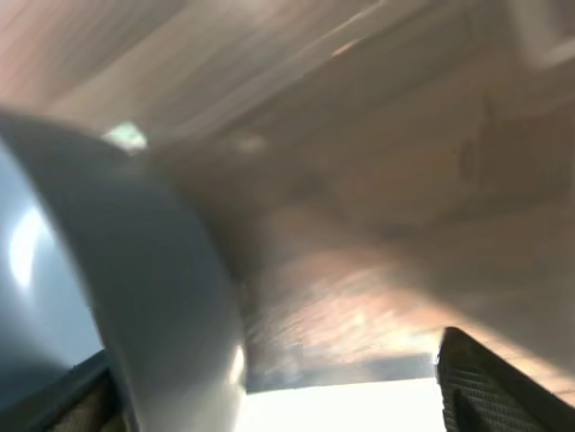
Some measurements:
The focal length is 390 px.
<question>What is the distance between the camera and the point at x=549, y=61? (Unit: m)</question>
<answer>0.090 m</answer>
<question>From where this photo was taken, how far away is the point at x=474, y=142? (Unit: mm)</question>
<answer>101 mm</answer>
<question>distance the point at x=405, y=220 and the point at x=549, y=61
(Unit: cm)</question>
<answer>5.2 cm</answer>
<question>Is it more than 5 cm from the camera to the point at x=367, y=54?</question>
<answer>yes</answer>
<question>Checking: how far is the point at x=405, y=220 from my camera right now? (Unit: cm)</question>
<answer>11.2 cm</answer>
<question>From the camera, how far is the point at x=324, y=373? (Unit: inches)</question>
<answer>5.2 in</answer>
